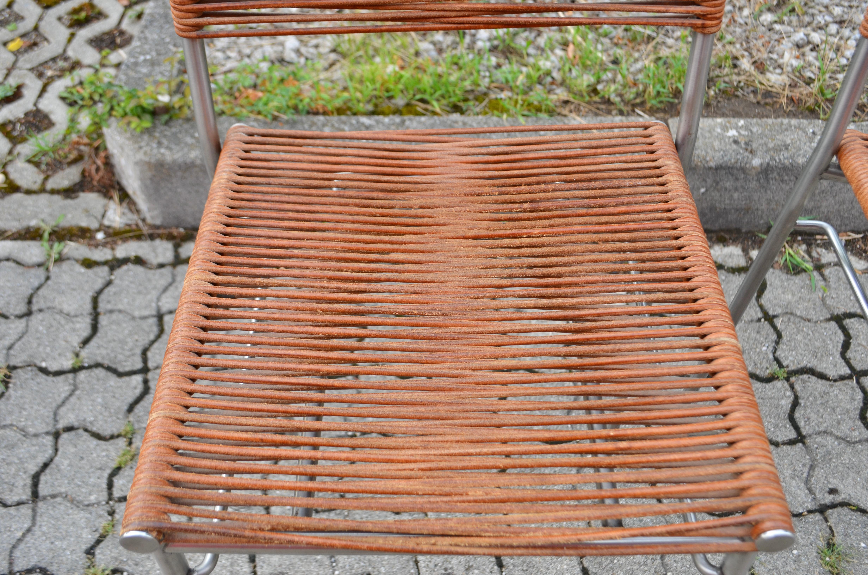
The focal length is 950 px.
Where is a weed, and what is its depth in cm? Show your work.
Position in the image: (51, 246)
Edges: (50, 270), (58, 215)
Span in pixels = √((58 − 50)² + (270 − 215)²) = 56 px
True span ≈ 7.5 cm
Distance = focal length × true span / span in pixels = 950 × 7.5 / 56 = 127.2 cm
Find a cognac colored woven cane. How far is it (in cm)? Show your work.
Position in the image: (456, 351)
Edges: (170, 346), (743, 361)
Span in pixels = √((743 − 170)² + (361 − 346)²) = 573 px
True span ≈ 46.9 cm
Distance = focal length × true span / span in pixels = 950 × 46.9 / 573 = 77.8 cm
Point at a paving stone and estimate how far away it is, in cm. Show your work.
Position in the image: (100, 401)
Edges: (57, 423), (141, 380)
Span in pixels = √((141 − 57)² + (423 − 380)²) = 94 px
True span ≈ 11.2 cm
Distance = focal length × true span / span in pixels = 950 × 11.2 / 94 = 113.2 cm
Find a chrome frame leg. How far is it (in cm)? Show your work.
Position in the image: (201, 102)
Edges: (189, 38), (213, 175)
Span in pixels = √((213 − 189)² + (175 − 38)²) = 139 px
True span ≈ 12.6 cm
Distance = focal length × true span / span in pixels = 950 × 12.6 / 139 = 86.1 cm
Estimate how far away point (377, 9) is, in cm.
84.8
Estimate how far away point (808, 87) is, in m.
1.323
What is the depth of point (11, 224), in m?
1.302
